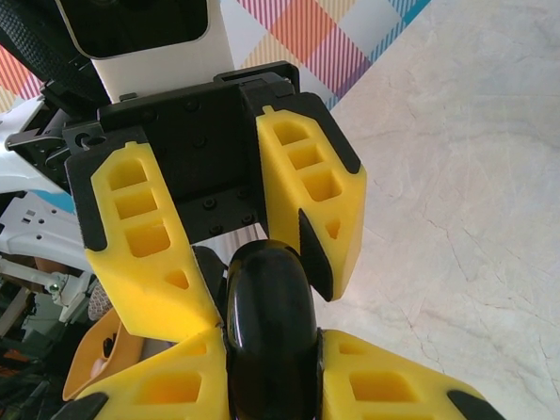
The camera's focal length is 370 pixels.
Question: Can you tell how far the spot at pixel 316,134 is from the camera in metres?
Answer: 0.124

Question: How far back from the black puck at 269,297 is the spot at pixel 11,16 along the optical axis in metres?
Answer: 0.087

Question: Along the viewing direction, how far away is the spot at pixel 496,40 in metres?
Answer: 0.456

